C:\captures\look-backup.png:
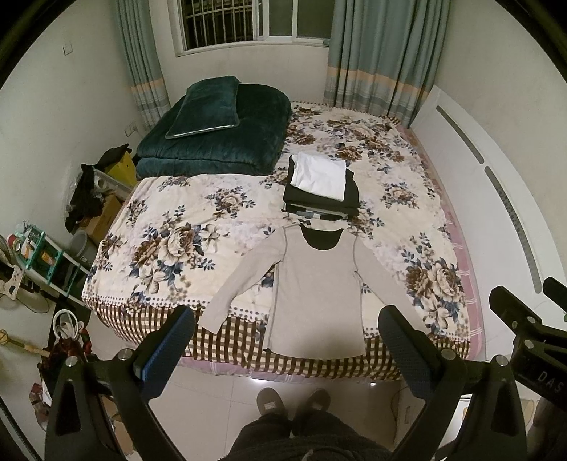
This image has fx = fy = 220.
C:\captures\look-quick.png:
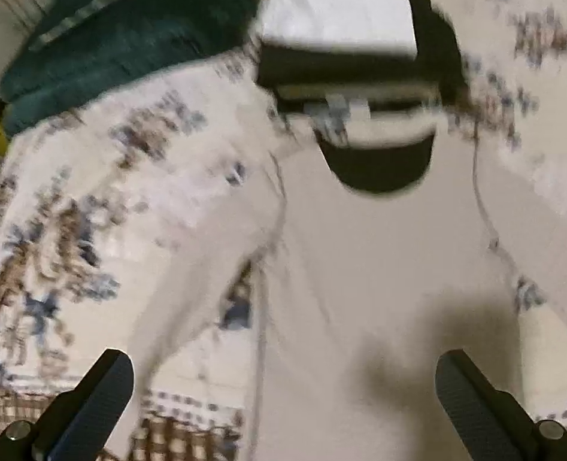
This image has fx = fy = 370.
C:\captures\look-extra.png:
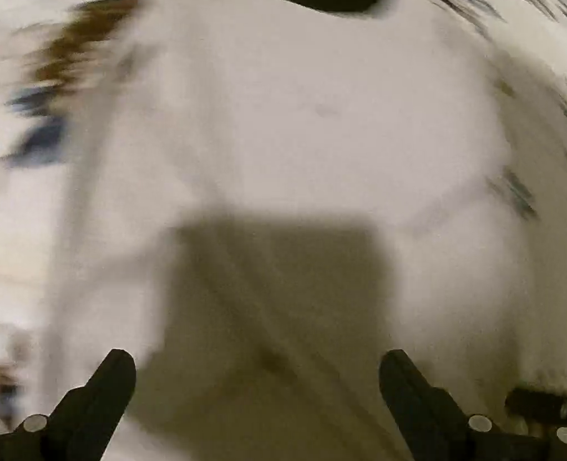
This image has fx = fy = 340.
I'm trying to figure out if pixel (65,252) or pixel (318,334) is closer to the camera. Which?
Pixel (65,252)
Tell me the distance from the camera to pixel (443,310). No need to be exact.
21 cm
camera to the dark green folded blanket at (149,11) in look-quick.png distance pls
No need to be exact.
67 cm
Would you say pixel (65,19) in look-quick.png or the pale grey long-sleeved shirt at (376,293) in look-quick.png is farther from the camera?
Pixel (65,19) in look-quick.png
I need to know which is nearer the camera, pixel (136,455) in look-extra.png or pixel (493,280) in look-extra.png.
Pixel (136,455) in look-extra.png
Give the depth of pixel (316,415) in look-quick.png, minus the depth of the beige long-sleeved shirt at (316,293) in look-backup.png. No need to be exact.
-39 cm
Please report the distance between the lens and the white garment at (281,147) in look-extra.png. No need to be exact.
20 cm
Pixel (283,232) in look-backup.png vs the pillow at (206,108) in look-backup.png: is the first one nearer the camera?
Yes
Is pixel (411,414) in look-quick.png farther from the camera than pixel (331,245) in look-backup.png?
No
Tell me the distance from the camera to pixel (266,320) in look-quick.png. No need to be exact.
42 cm
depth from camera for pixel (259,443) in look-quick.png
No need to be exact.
35 cm
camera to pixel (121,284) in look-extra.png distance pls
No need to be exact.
16 cm
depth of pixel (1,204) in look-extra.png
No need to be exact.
15 cm
